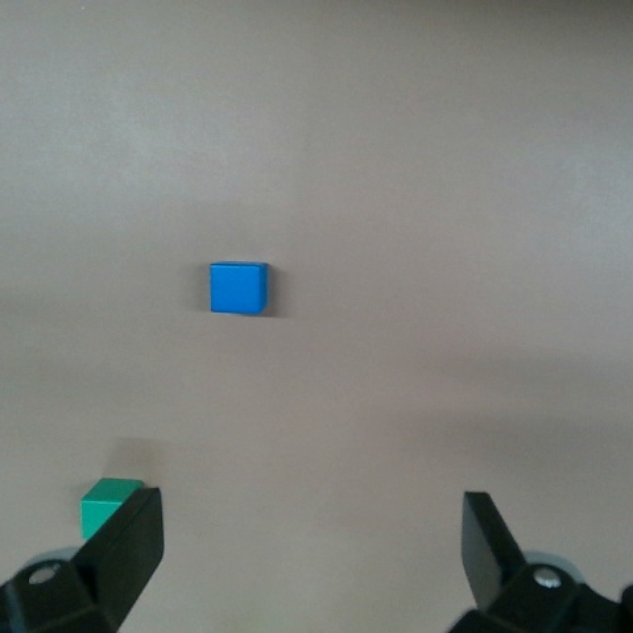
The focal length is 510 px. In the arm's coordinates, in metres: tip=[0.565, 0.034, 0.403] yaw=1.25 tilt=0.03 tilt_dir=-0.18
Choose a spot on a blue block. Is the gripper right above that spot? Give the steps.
Blue block: at (238, 282)
Where the gripper would land: (336, 317)
Offset right in the picture ≈ -0.096 m
Offset up in the picture ≈ 0.044 m
Picture right, in the arm's axes = (cos(yaw), sin(yaw)) = (cos(1.25), sin(1.25)) = (0.315, 0.949)
Picture up, in the arm's axes = (-sin(yaw), cos(yaw)) = (-0.949, 0.315)
Move = offset right × picture right + offset up × picture up = -0.096 × (0.315, 0.949) + 0.044 × (-0.949, 0.315) = (-0.072, -0.077) m
New position = tip + move = (0.565, 0.034) + (-0.072, -0.077) = (0.493, -0.043) m
Length of the move = √((-0.072)² + (-0.077)²) = 0.105 m
Lined up (within 0.02 m)? 0.105 ≥ 0.02, so no
